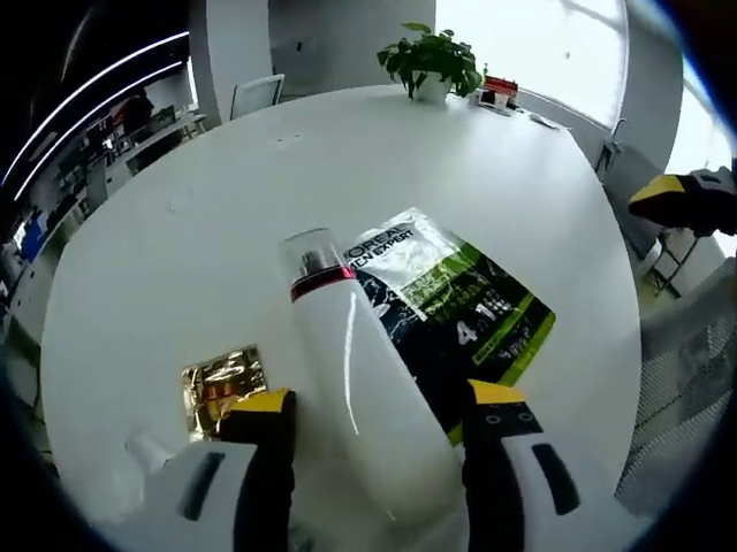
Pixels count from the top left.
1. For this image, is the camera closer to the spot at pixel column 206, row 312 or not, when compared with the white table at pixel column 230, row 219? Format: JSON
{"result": true}
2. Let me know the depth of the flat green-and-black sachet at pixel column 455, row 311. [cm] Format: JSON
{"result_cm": 15.3}
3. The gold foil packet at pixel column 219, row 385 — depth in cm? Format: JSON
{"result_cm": 11.9}
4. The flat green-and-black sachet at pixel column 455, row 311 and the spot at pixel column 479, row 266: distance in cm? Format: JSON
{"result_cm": 4.8}
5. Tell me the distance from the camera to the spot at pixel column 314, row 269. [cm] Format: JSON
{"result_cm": 13.2}
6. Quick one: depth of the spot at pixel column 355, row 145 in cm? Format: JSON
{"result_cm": 35.1}
